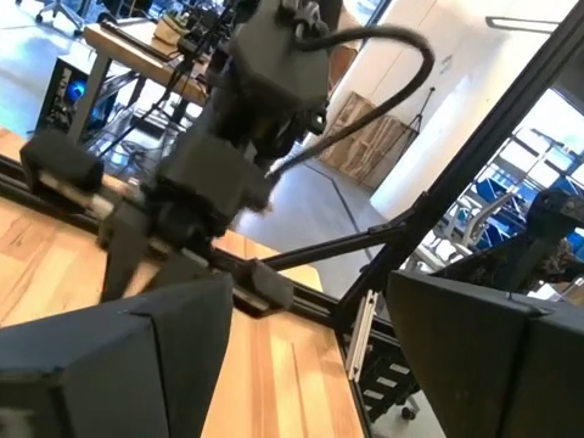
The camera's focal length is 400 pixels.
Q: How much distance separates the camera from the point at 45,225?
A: 0.54 m
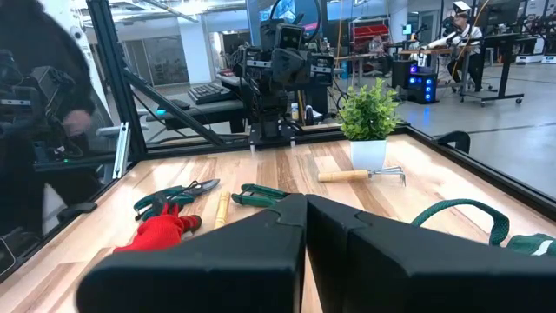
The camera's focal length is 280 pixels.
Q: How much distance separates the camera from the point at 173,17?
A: 4.01 m
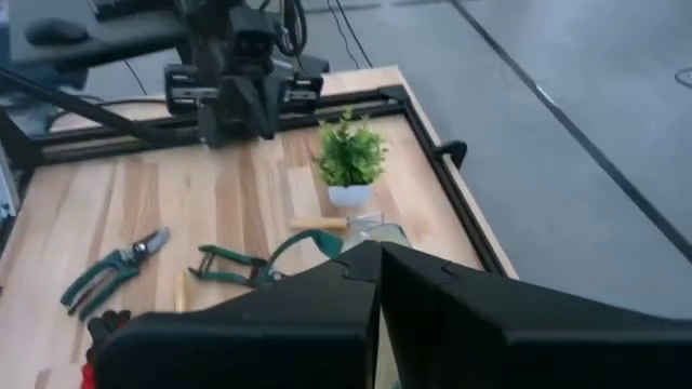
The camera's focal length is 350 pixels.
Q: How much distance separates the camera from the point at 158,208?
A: 0.60 m
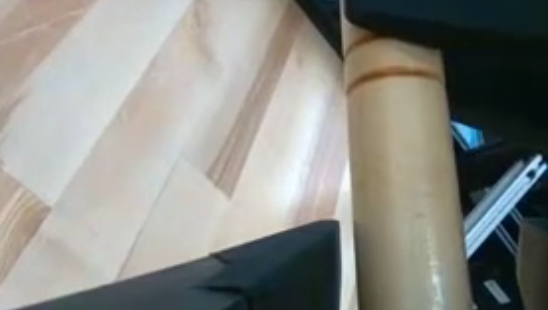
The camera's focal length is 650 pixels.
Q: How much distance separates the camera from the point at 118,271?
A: 0.33 m
